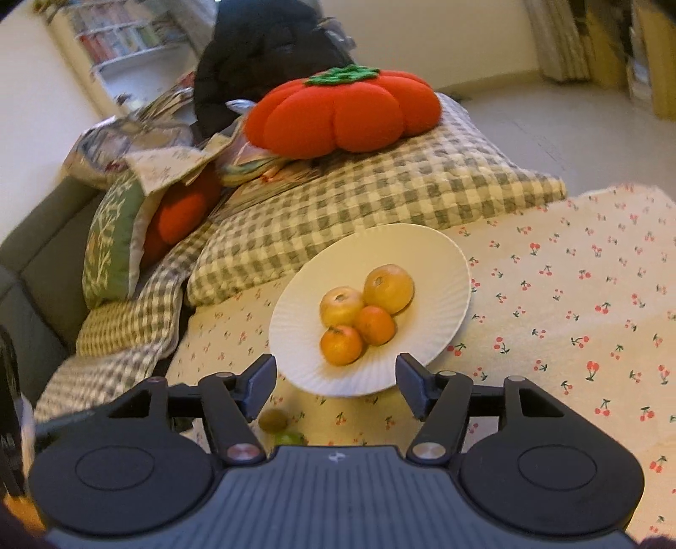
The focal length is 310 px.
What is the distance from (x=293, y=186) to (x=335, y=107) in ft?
0.53

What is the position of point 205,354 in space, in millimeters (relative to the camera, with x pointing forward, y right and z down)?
(437, -195, 99)

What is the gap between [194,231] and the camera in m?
0.66

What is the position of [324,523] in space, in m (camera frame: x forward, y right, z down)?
(0.039, -0.002, 0.037)

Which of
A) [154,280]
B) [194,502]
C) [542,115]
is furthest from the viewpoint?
[542,115]

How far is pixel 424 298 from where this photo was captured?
0.30 metres

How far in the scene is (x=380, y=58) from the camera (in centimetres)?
173.5

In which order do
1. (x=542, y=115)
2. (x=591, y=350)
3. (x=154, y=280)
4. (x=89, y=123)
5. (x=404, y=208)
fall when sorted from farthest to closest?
(x=542, y=115) > (x=89, y=123) > (x=154, y=280) > (x=404, y=208) > (x=591, y=350)

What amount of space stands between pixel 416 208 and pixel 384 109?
178 millimetres

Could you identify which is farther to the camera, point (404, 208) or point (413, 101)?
point (413, 101)

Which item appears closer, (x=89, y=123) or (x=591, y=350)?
(x=591, y=350)

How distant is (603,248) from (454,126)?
33.0cm

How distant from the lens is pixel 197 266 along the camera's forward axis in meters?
0.51

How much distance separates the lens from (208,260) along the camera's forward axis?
49.8cm

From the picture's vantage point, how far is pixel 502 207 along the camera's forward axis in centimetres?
34.5

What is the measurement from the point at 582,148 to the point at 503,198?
1.14 m

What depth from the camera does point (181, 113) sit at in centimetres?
112.3

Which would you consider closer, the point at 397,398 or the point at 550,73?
the point at 397,398

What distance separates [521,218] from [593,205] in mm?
109

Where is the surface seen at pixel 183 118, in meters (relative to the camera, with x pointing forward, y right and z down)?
(1.135, -0.678, -0.756)

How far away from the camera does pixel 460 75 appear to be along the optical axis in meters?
1.71

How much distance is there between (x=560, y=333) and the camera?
0.23m

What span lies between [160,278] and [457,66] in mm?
2229
